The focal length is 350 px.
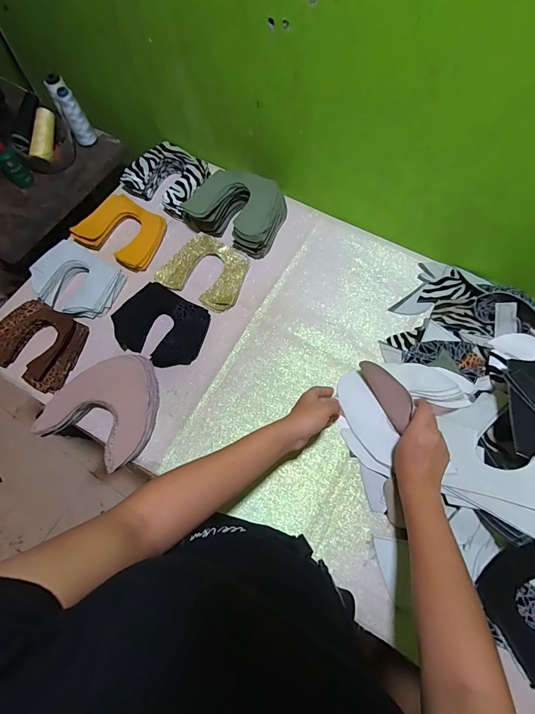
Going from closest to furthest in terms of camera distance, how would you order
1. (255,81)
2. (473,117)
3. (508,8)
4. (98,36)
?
1. (508,8)
2. (473,117)
3. (255,81)
4. (98,36)

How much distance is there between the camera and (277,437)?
44.9cm

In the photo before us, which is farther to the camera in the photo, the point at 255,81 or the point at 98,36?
the point at 98,36

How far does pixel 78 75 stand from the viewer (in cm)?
82.9

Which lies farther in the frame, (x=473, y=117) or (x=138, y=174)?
(x=138, y=174)

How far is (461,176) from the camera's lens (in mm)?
538

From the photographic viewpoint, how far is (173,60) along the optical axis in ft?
2.149

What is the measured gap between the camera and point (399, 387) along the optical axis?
54.0cm

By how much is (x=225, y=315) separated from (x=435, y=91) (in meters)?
0.451

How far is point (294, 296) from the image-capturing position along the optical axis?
0.675 metres

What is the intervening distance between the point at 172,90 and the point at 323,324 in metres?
0.583

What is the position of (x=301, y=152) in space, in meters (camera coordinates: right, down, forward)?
(0.064, -0.380, 0.657)

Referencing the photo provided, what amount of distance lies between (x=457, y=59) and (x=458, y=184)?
165 mm

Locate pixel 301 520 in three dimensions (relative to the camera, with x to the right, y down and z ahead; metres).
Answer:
(0.050, 0.246, 0.530)

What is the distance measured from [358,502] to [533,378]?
296 millimetres

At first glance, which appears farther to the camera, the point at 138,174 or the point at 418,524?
the point at 138,174

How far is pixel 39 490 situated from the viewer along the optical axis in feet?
4.197

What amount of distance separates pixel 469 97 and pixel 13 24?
0.992m

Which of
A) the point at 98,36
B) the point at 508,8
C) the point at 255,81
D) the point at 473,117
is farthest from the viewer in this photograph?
the point at 98,36

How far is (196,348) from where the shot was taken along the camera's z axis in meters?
0.635

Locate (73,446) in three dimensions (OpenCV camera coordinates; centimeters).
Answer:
(-74.6, 34.2, 135.6)

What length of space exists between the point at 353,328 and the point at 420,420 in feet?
0.727

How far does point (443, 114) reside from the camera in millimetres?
488
